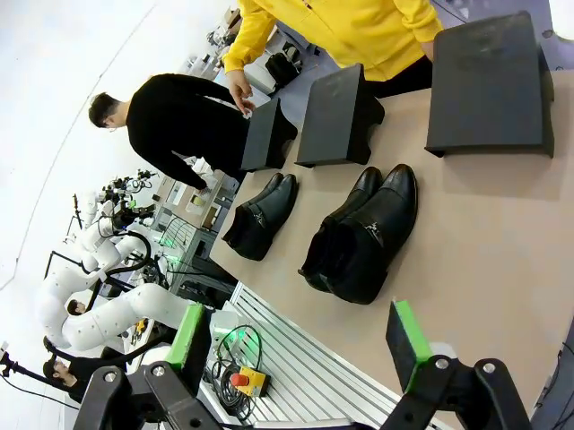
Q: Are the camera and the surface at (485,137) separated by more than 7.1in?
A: Yes
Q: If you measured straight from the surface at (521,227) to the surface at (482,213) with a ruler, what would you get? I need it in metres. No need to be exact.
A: The distance is about 0.07m.
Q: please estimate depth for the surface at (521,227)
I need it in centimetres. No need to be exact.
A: It's roughly 37cm from the lens.
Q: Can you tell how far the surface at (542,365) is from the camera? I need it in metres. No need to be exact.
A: About 0.27m from the camera.
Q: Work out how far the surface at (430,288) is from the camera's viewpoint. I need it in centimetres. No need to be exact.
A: Looks like 46cm.
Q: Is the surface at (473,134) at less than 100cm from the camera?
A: Yes
